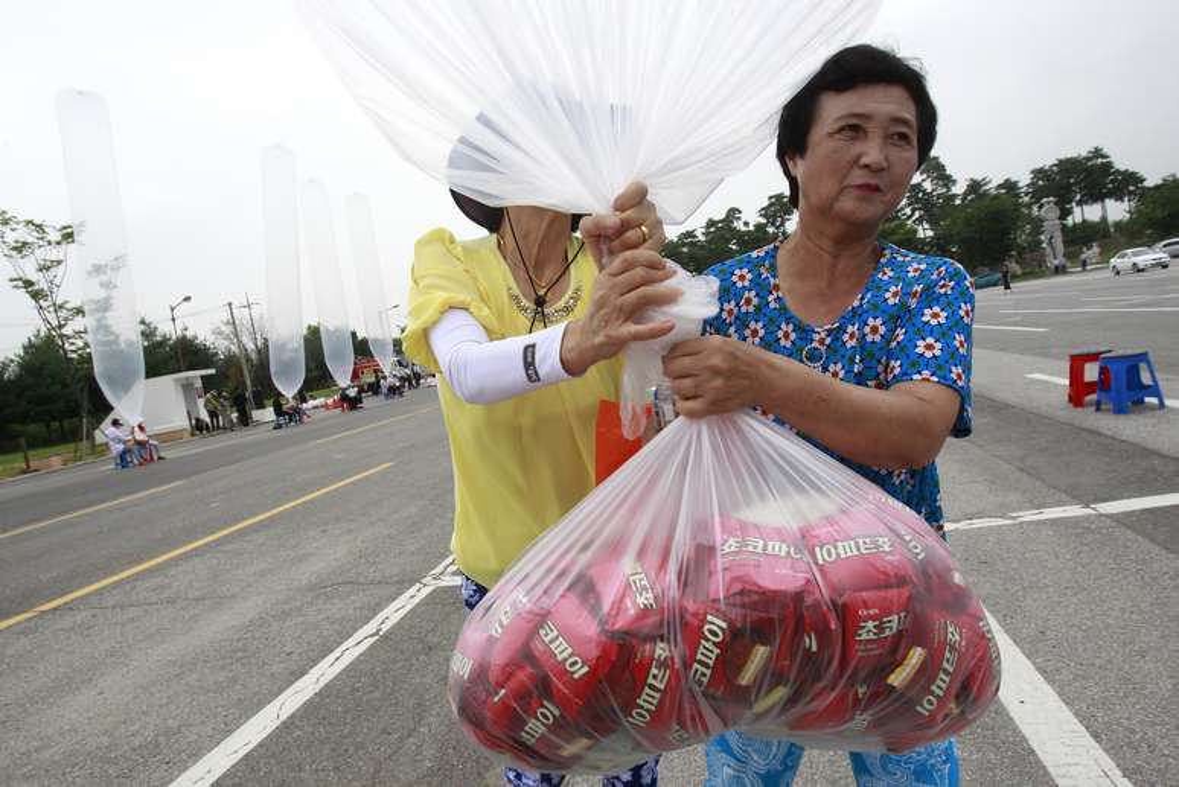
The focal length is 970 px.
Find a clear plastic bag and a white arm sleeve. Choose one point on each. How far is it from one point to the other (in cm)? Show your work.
Clear plastic bag: at (724, 608), depth ≈ 106.1 cm
White arm sleeve: at (494, 360), depth ≈ 118.9 cm
Difference across the image ≈ 38.2 cm
Depth difference = 118.9 - 106.1 = 12.8 cm
Distance = √(difference across the image² + depth difference²) = √(38.2² + 12.8²) = 40.3 cm
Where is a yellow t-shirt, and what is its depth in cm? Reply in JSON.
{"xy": [515, 431], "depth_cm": 143.3}
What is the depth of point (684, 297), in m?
1.156
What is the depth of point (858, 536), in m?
1.107
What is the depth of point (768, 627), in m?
1.058
